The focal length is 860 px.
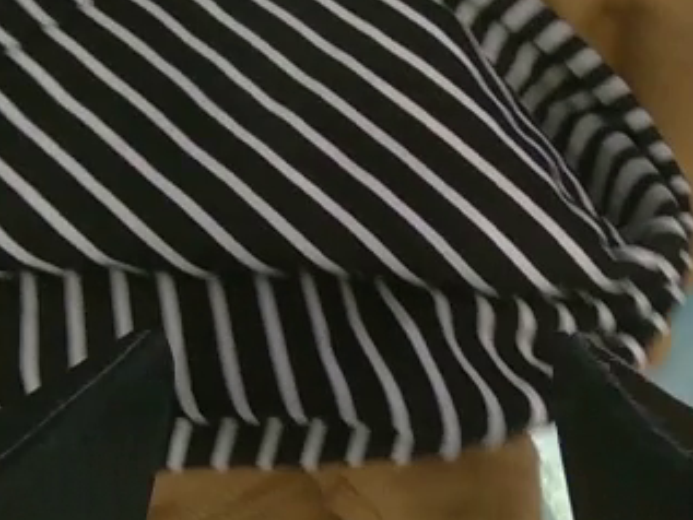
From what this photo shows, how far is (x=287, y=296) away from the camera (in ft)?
0.591

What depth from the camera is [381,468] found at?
0.705ft

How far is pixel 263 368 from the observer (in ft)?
0.589

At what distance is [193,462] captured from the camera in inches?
7.48

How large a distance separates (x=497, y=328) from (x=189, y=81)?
0.272 ft

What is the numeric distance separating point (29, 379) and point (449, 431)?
0.086 m

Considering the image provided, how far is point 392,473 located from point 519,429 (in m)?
0.046

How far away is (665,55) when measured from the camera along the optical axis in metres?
0.200

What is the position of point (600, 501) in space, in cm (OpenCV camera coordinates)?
(3.6, 3.4, 12.0)

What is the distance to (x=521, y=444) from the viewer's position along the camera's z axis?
0.688ft

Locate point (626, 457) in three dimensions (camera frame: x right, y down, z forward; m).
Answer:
(0.035, 0.025, 0.106)

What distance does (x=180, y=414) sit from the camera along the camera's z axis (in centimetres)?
18.5

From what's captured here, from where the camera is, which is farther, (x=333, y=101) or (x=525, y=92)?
(x=525, y=92)

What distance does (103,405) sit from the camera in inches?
4.79

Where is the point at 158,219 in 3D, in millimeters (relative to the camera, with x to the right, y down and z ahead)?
(-37, -8, 174)

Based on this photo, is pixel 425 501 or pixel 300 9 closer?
pixel 300 9

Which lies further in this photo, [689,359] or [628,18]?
[689,359]

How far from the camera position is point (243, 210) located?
0.569 ft

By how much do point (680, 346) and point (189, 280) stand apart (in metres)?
0.183

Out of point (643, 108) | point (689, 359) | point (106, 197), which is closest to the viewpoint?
point (106, 197)

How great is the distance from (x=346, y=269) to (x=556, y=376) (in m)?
0.048

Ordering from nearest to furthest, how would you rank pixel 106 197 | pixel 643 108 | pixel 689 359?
pixel 106 197 < pixel 643 108 < pixel 689 359

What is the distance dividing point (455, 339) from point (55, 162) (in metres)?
0.089
